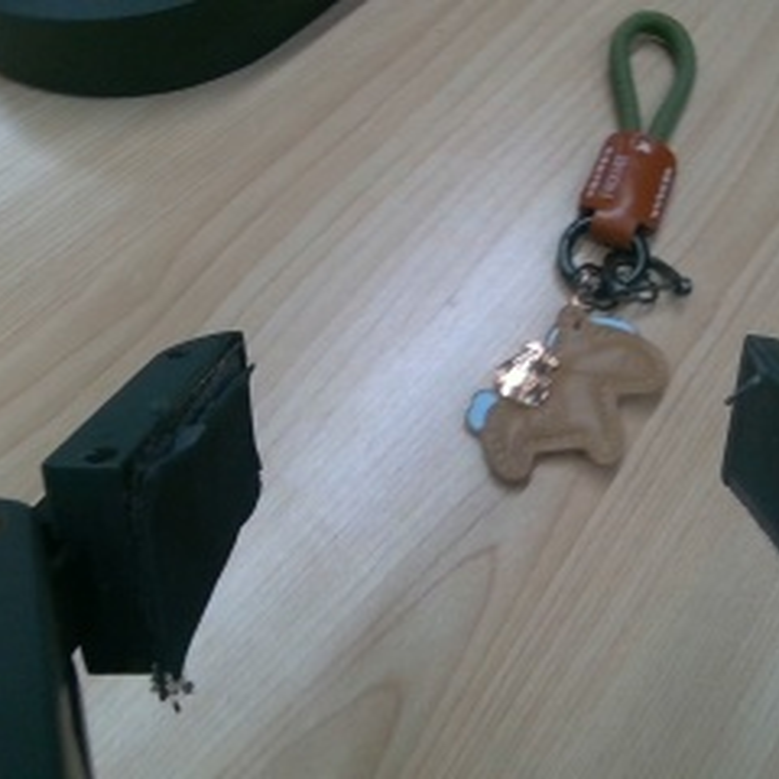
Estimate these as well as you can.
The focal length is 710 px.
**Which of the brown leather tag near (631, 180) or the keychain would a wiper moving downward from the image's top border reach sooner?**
the brown leather tag

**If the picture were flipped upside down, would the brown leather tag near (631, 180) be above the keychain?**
no

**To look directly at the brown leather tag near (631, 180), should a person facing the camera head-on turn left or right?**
left

